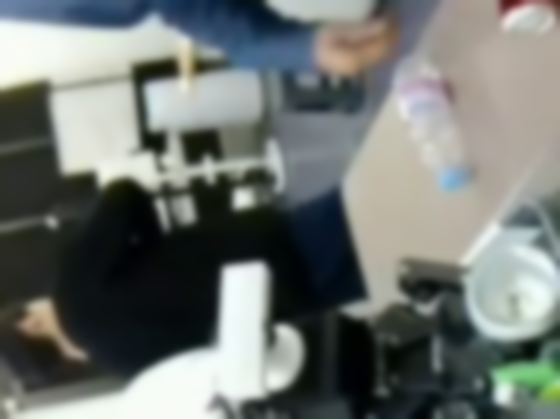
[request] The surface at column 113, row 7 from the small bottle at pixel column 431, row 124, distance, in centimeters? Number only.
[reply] 39.7
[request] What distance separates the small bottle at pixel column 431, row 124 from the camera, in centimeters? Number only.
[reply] 89.7
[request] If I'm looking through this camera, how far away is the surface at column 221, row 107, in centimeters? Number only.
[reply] 587.1
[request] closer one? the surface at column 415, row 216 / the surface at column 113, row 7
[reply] surface at column 113, row 7
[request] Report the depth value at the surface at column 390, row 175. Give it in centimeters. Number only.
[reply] 115.8
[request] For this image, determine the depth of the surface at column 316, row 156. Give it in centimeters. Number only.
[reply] 464.0
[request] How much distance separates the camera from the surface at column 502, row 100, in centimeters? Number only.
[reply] 79.8
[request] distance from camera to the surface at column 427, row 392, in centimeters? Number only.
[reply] 45.6
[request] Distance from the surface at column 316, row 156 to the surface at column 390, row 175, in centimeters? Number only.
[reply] 349.2
